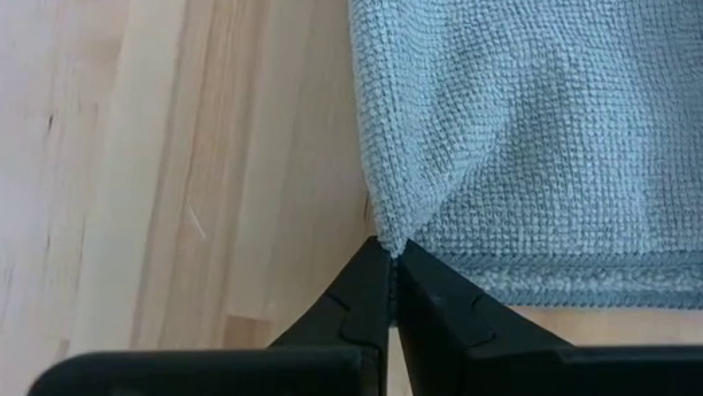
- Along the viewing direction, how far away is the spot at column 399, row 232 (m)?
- 0.098m
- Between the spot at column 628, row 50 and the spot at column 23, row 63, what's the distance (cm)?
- 17.0cm
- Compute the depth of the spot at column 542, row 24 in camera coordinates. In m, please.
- 0.112m
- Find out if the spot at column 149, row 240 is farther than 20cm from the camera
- no
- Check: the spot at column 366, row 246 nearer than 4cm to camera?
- no
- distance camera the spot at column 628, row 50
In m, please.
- 0.111m
